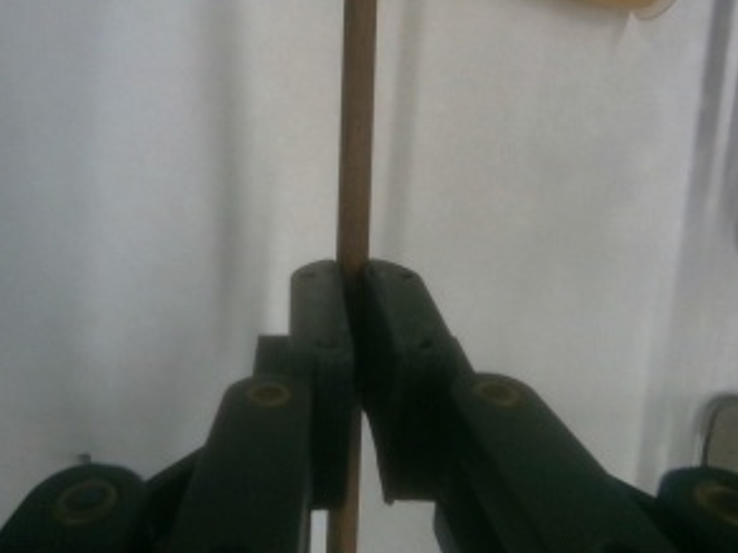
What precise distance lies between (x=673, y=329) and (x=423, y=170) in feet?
0.334

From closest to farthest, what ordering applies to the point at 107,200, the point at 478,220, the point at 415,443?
the point at 415,443, the point at 107,200, the point at 478,220

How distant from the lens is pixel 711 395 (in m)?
0.200

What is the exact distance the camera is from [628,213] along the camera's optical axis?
0.598 ft

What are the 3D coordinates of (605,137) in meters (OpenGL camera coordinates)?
(0.071, 0.043, -0.177)

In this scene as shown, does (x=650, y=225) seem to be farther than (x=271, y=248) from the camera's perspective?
Yes

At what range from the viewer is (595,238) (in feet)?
0.588

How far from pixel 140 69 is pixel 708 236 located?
0.599ft

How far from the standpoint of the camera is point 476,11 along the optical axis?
15.9 cm

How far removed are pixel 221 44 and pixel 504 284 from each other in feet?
0.346

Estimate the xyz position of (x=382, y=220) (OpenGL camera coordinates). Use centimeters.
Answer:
(0.3, 1.6, -15.6)

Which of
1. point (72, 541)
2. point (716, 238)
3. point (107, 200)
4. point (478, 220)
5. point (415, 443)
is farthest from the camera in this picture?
point (716, 238)

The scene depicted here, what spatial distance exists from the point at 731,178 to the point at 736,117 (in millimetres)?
19

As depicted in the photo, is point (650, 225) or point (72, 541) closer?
point (72, 541)

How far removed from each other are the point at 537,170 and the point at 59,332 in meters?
0.142

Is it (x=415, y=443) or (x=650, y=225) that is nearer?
(x=415, y=443)

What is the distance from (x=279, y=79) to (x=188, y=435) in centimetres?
9.9

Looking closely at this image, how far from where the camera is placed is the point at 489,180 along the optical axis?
166 millimetres

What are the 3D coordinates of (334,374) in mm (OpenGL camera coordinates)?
(-5, -12, -70)

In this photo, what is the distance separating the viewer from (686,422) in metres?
0.198

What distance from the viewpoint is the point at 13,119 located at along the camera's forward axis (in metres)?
0.123

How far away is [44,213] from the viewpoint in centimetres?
12.8

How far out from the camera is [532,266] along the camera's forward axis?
0.173m
